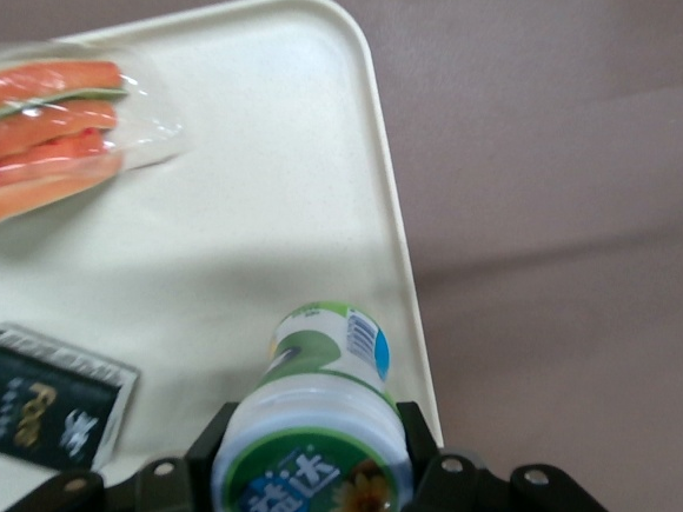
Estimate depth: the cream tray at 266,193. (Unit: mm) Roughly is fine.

I'd say 225 millimeters.

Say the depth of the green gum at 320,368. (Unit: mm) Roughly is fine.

The depth is 134 millimeters.

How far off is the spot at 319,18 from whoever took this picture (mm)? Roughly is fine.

That's 210 millimeters.

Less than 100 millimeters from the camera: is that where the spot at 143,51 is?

No.

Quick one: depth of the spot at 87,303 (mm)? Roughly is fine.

Approximately 233 millimeters.

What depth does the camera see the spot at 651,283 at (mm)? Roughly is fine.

I'd say 237 millimeters.

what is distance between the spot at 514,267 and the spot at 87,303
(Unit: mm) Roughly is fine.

About 221 millimeters apart.

